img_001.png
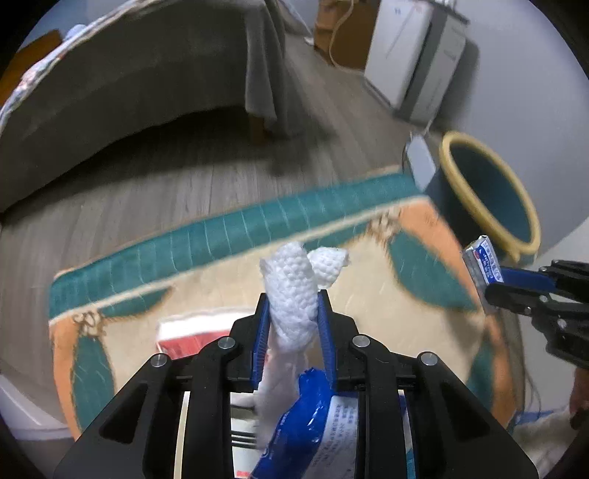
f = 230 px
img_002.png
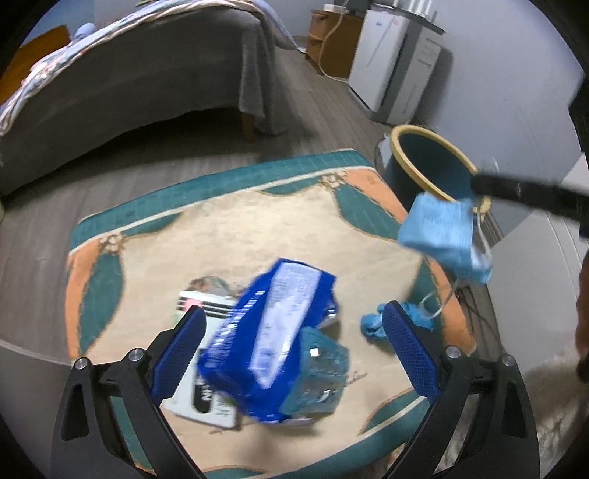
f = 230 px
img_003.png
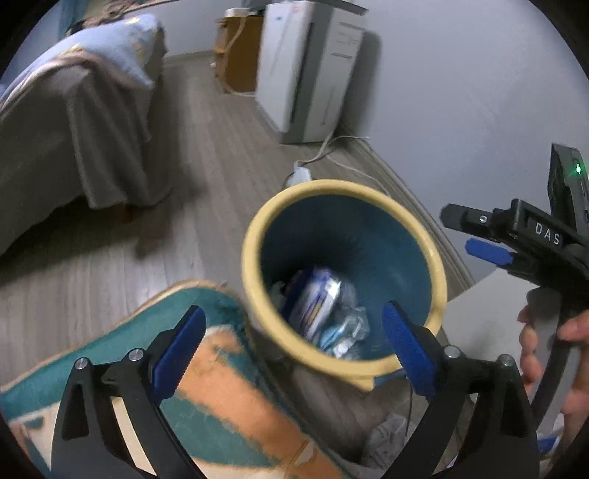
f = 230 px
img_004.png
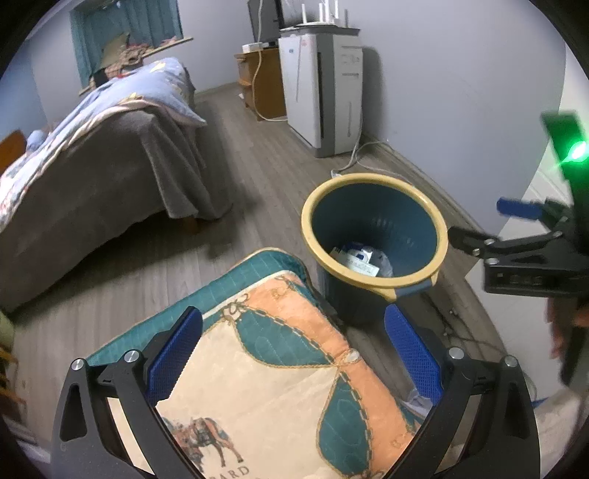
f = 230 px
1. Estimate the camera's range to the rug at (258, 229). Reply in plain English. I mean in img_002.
29.2 cm from the camera.
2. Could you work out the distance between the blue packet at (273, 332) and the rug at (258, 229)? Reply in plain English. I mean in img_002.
Around 15.1 cm, point to point.
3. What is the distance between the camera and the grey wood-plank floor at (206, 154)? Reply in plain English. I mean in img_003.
About 76.9 cm.
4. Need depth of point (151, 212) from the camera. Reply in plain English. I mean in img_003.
It's about 57.4 cm away.
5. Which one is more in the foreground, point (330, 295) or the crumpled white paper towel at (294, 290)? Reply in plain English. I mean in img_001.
The crumpled white paper towel at (294, 290).
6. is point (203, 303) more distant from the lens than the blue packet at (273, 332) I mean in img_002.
yep
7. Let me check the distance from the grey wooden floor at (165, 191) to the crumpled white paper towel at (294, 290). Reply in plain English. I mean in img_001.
My estimate is 56.5 cm.
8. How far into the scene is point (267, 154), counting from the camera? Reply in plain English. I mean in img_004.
It's 104.5 cm away.
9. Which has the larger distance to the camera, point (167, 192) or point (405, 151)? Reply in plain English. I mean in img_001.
That would be point (405, 151).
